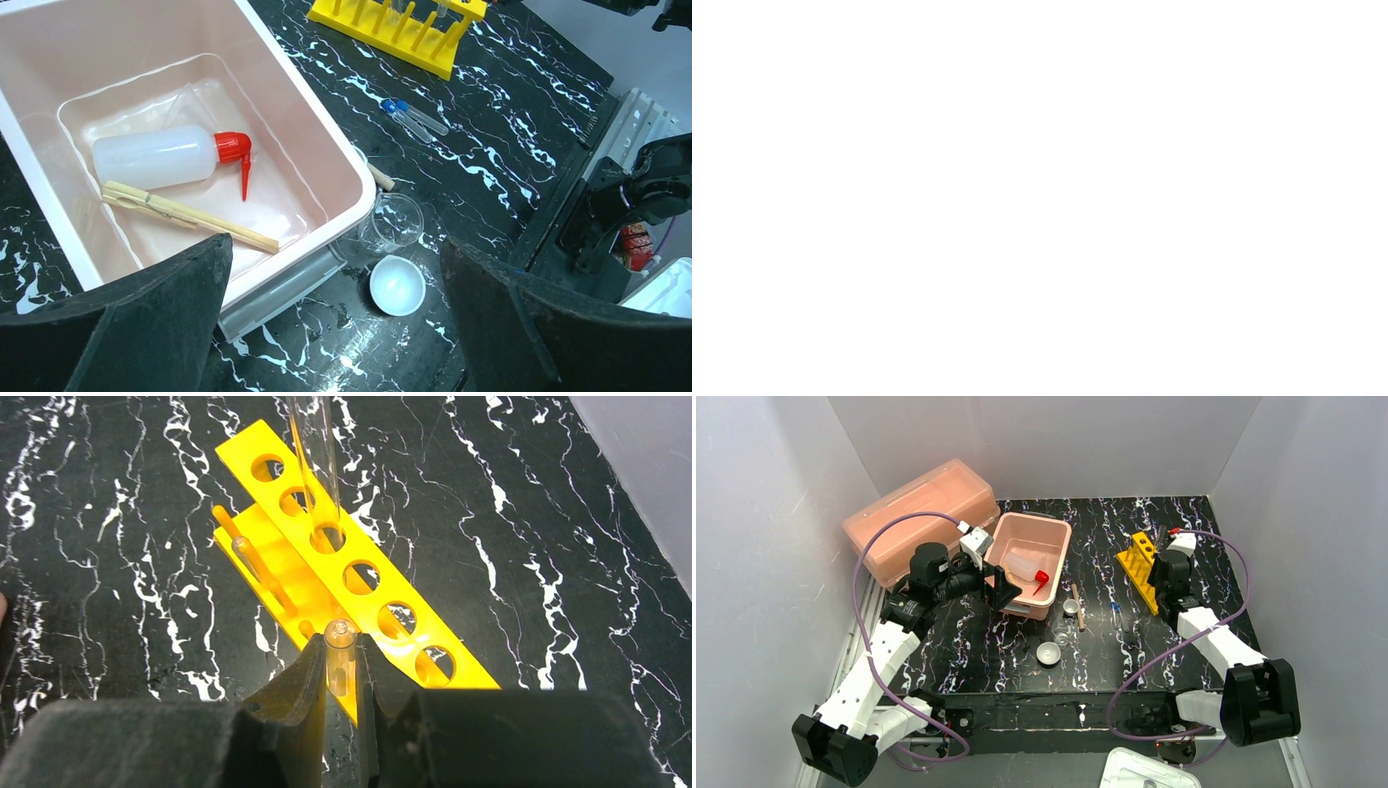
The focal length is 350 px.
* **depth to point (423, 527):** 31.1 cm
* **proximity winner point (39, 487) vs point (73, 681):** Point (73, 681)
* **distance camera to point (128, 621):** 29.3 cm
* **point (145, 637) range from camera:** 28.9 cm
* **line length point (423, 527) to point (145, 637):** 25.2 cm
